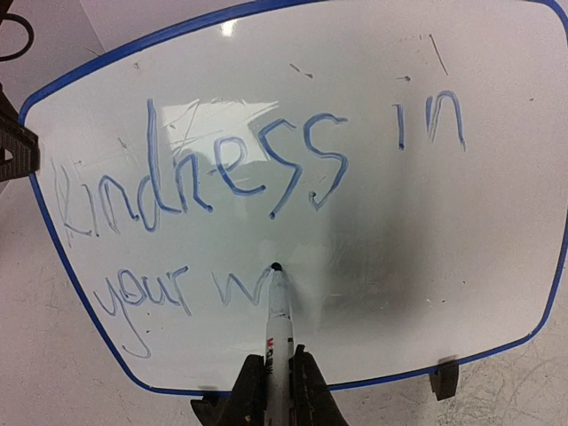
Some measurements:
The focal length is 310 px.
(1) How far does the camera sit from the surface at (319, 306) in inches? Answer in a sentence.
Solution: The distance from the camera to the surface at (319, 306) is 5.8 inches.
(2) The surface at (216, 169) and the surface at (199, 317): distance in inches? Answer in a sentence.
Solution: The distance from the surface at (216, 169) to the surface at (199, 317) is 3.2 inches.
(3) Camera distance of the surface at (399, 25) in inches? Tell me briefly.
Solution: The surface at (399, 25) is at a depth of 3.9 inches.
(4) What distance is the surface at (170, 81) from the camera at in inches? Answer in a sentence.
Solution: The surface at (170, 81) has a depth from the camera of 4.5 inches.
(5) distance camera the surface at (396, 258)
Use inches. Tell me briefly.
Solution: The depth of the surface at (396, 258) is 5.3 inches.
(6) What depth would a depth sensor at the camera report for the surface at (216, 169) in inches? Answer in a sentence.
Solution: By my estimate, the surface at (216, 169) is 5.0 inches from the camera.
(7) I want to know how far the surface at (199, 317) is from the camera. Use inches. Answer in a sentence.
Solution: From where the picture was taken, the surface at (199, 317) is about 6.2 inches away.
